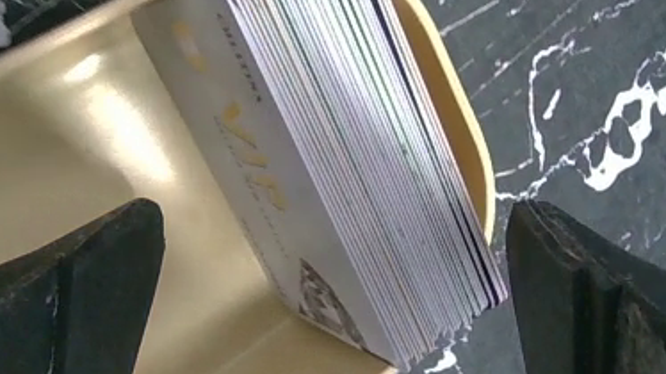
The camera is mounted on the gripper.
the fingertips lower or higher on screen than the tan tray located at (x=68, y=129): lower
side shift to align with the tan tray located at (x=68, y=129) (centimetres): 6 to the left
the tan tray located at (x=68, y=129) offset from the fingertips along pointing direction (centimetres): 2
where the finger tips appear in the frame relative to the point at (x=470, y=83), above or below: below
